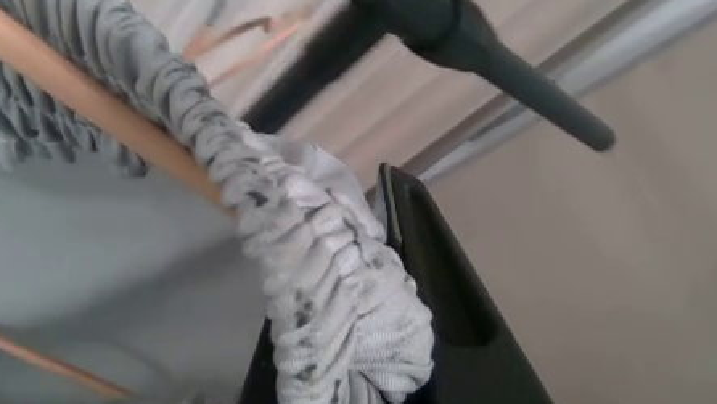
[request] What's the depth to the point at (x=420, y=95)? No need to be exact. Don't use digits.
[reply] One thousand three hundred fifty-one millimetres.
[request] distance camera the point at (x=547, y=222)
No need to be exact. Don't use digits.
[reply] One thousand one hundred fifty-nine millimetres.
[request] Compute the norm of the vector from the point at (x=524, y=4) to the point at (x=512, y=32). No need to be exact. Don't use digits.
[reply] Seventy-six millimetres.
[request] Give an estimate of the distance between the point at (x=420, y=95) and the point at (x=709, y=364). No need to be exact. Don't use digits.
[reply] Eight hundred twenty-three millimetres.
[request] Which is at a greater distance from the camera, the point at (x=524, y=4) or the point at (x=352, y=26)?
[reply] The point at (x=524, y=4).
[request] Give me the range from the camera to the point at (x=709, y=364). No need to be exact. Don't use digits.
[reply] Nine hundred forty-three millimetres.
